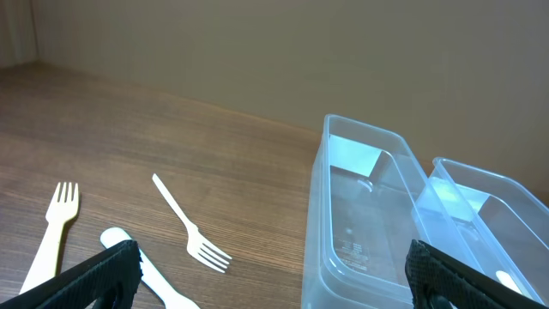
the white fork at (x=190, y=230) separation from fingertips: 240 mm
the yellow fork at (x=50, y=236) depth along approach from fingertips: 128 mm
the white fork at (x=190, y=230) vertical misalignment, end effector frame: down: 140 mm
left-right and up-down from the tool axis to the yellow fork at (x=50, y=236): left: 211 mm, down: 110 mm
